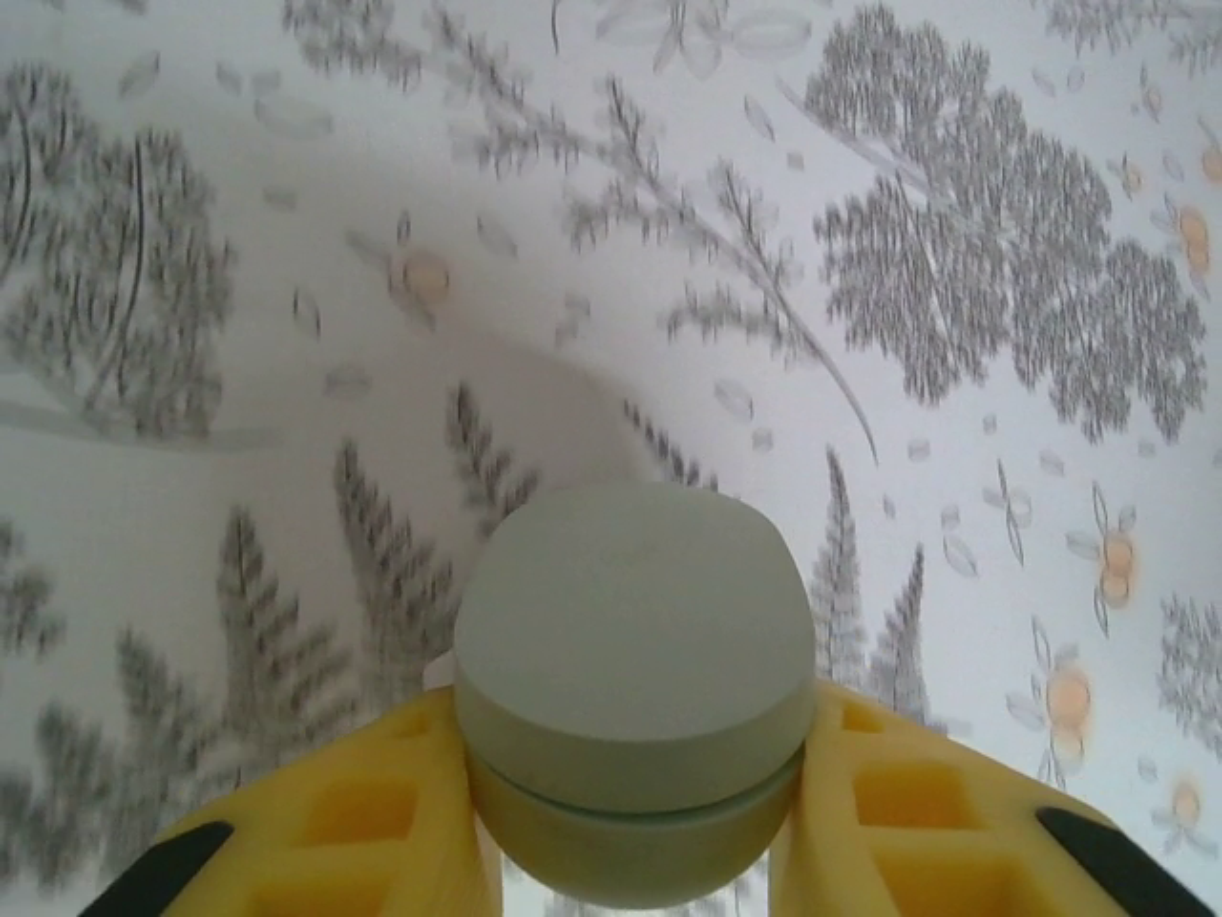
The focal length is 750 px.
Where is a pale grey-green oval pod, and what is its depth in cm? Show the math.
Location: (634, 635)
Endpoints: (455, 648), (812, 648)
Apparent size = 812 − 455 = 357 px
True size ≈ 3.6 cm
Distance from the camera = focal length × true size / apparent size = 750 × 3.6 / 357 = 7.6 cm
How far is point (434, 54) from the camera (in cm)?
12.8
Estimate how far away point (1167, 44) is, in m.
0.207
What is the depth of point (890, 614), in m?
0.146
